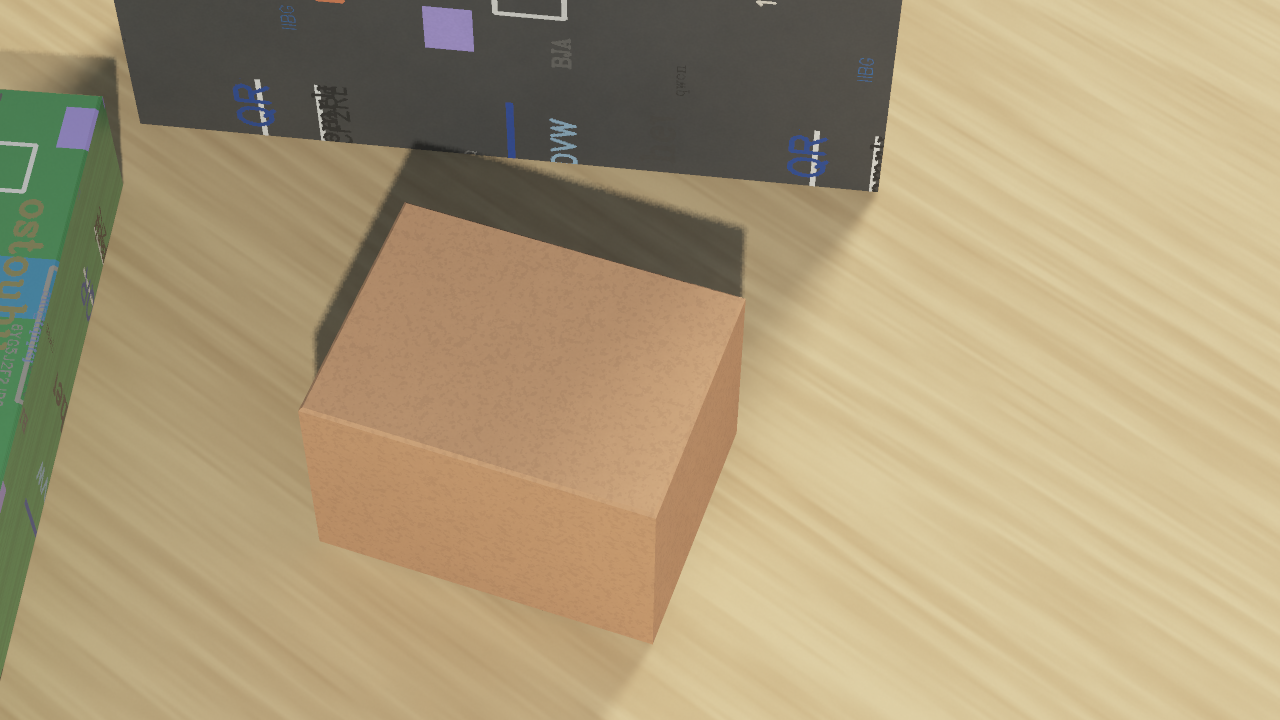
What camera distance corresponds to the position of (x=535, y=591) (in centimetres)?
66.0

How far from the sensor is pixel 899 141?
753mm

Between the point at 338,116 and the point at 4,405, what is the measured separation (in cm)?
13.5

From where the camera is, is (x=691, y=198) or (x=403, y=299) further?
(x=691, y=198)

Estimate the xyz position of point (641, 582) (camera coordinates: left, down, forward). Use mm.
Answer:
(0, 52, 639)

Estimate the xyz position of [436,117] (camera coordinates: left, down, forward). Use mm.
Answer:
(55, -65, 737)

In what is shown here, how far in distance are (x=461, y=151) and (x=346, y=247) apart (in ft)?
0.14

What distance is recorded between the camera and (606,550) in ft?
2.08

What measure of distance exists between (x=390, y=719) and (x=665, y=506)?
0.09m

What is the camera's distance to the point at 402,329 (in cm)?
64.3

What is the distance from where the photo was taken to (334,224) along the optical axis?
0.73 m

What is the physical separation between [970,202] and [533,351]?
158mm

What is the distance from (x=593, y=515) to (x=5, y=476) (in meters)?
0.14

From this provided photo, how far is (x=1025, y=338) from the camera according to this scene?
71.5 centimetres

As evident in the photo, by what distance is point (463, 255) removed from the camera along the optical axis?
2.151 ft

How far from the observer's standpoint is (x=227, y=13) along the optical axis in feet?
2.34

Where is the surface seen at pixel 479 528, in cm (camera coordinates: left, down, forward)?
(3.8, 4.0, 64.5)

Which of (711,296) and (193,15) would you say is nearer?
(711,296)

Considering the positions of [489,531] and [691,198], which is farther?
[691,198]

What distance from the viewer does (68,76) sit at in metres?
0.76
